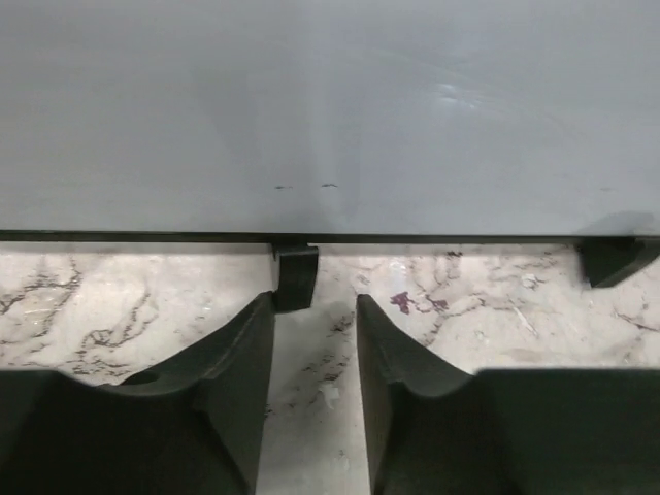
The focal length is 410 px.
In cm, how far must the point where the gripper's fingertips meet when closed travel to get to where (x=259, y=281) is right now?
2.3

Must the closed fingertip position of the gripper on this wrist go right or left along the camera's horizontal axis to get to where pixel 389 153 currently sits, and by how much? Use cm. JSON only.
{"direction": "right", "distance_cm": 2.2}

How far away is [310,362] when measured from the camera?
0.506 feet

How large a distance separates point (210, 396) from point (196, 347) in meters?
0.028

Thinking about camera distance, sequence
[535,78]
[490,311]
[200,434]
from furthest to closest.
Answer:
[490,311]
[535,78]
[200,434]

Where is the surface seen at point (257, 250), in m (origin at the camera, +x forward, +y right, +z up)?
(0.155, -0.029, 0.001)

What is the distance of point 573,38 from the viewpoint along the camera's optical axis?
8.6 centimetres

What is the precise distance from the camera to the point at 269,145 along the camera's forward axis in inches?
4.06

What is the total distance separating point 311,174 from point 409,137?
0.029m

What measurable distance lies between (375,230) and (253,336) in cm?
6.4

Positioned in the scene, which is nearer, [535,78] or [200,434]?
[200,434]

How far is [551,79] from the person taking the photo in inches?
3.78

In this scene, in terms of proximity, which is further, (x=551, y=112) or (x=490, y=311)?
(x=490, y=311)

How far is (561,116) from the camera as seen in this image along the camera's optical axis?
0.107 meters

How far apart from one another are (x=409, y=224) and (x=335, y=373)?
6.4cm

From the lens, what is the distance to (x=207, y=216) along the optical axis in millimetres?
127

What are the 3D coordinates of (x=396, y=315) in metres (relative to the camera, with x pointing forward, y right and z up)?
(0.164, 0.026, -0.025)

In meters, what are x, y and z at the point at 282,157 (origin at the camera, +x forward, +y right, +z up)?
(0.107, -0.014, 0.025)

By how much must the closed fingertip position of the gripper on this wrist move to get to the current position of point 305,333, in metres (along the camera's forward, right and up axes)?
(0.006, -0.004, -0.012)

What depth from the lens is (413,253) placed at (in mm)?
169

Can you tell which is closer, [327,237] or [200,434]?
[200,434]

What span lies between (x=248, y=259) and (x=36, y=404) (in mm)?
121

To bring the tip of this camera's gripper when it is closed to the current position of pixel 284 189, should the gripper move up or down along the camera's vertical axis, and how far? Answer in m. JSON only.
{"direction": "up", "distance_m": 0.037}

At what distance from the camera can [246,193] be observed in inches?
4.66

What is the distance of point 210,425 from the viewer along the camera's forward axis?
0.069 meters

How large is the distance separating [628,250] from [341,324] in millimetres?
124

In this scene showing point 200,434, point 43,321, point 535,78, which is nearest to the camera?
point 200,434
